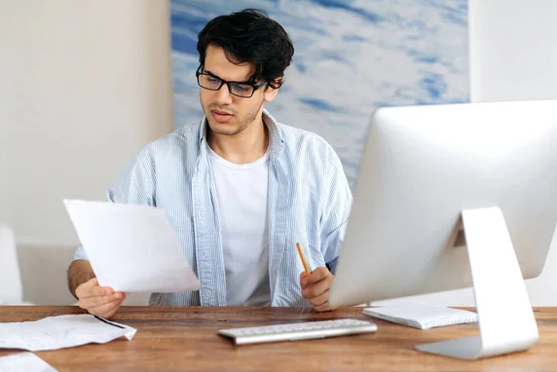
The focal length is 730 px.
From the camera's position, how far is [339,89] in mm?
2987

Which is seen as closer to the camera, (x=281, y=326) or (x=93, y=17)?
(x=281, y=326)

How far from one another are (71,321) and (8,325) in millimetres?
127

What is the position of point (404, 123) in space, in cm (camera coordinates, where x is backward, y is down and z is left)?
(-119, -10, -21)

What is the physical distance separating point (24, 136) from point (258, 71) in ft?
4.57

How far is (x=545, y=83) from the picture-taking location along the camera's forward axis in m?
3.02

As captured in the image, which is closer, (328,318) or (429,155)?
(429,155)

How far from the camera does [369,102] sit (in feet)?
9.82

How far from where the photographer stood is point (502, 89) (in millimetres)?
3021

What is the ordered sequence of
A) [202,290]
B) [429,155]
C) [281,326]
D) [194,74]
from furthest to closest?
[194,74] > [202,290] > [281,326] > [429,155]

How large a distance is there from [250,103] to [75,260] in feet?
2.19

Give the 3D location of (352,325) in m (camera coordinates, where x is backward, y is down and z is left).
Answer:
(-1.48, 0.28, -0.15)

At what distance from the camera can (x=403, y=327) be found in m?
1.53

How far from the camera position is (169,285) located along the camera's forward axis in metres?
1.51

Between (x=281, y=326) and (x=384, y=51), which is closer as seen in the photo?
(x=281, y=326)

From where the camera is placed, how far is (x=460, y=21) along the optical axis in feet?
9.76

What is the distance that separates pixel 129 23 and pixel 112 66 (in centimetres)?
19

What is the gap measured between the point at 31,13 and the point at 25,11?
0.03m

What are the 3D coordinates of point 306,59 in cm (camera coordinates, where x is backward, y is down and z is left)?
(-298, -52, -11)

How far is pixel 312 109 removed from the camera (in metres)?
2.99

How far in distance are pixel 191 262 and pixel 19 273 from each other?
1.09 m

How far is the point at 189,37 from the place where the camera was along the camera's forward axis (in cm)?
296

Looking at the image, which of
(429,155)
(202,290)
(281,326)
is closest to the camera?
(429,155)
